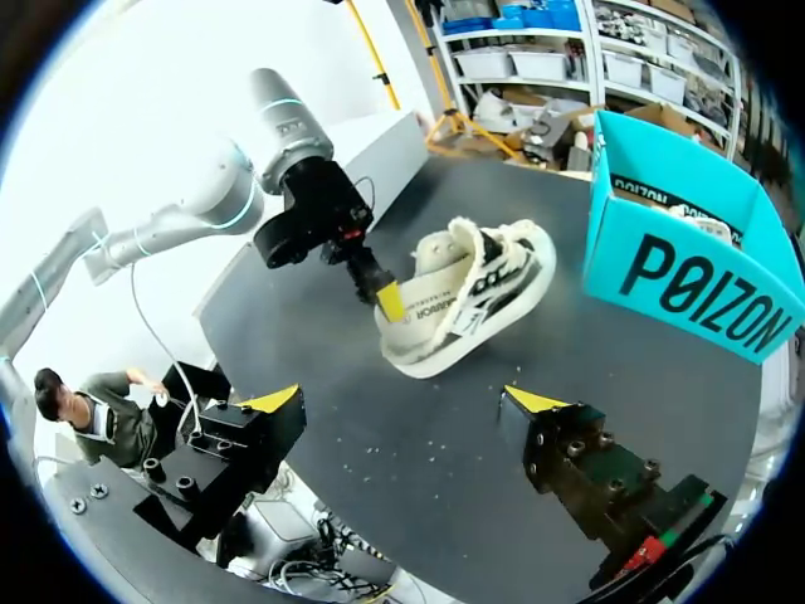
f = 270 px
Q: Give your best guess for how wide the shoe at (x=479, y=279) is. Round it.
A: Approx. 13 cm
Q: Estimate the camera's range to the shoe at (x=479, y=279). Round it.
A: Approx. 24 cm
